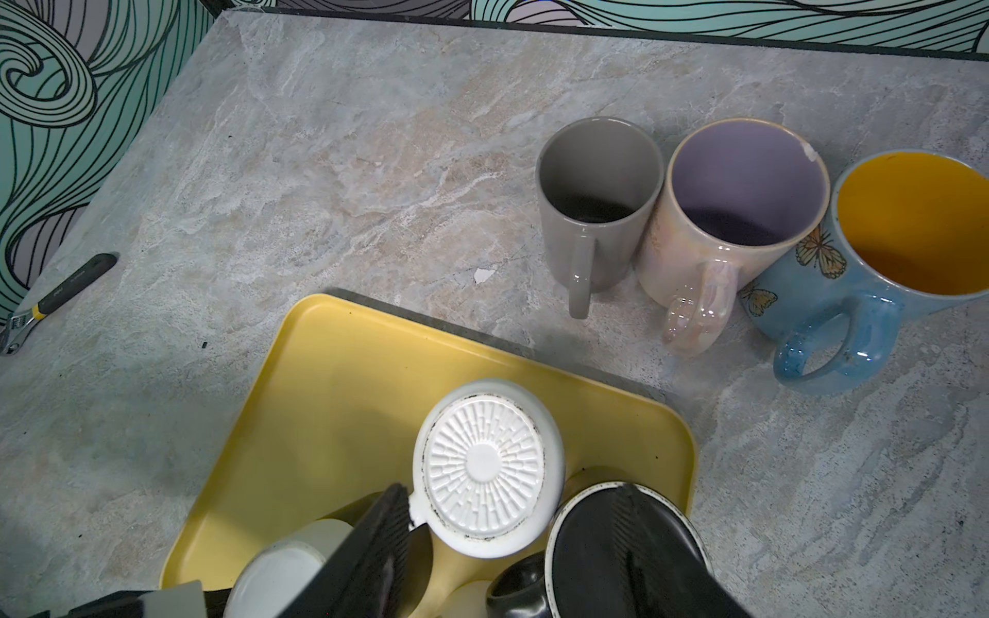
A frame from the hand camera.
Q: Which direction, right or left, gets the ribbed-base mug at (484, 465) over to the lilac mug at (743, 187)?
A: right
Q: In image coordinates, is the ribbed-base mug at (484, 465) located right or left of the blue butterfly mug at (909, 224)?
A: left
Q: quick one: in the image, would the ribbed-base mug at (484, 465) go down or up to get to the blue butterfly mug at (909, 224)?
A: up
Q: Quick one: in the image, is the lilac mug at (743, 187) down or up from the ribbed-base mug at (484, 465)?
A: up
Q: Is the ribbed-base mug at (484, 465) too wide for the robot's fingers, which open to 1 inch? Answer yes or no.
A: yes
